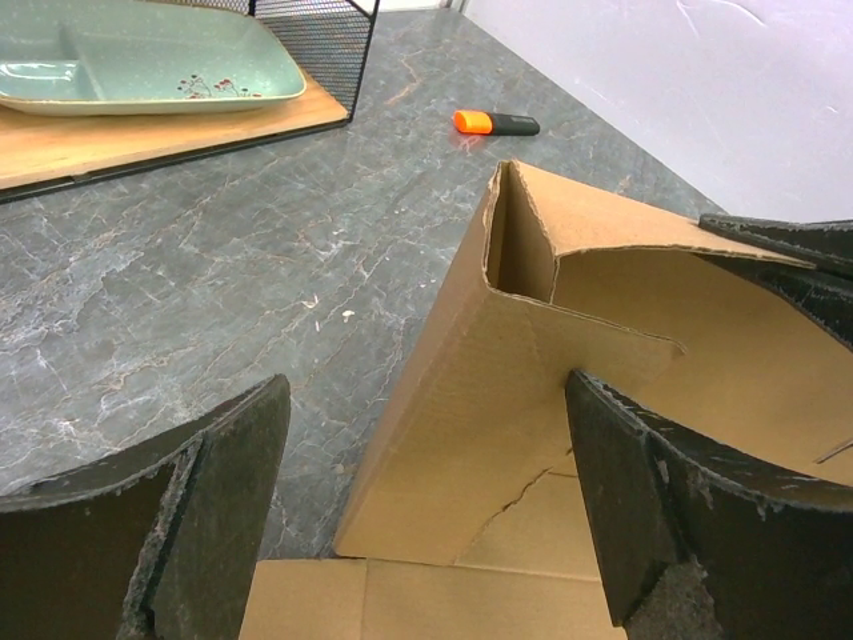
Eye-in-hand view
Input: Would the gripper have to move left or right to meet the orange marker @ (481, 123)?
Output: right
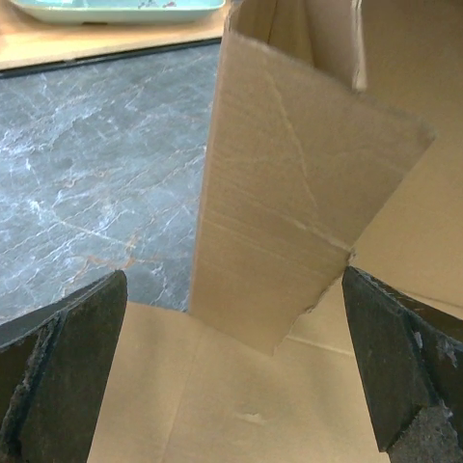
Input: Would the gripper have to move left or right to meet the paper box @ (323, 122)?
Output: right
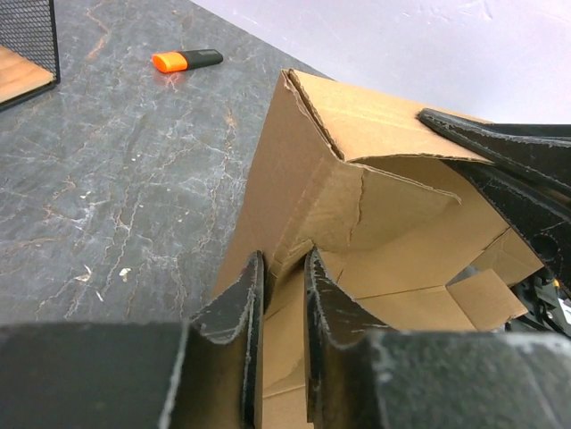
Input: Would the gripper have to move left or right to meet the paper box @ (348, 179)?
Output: right
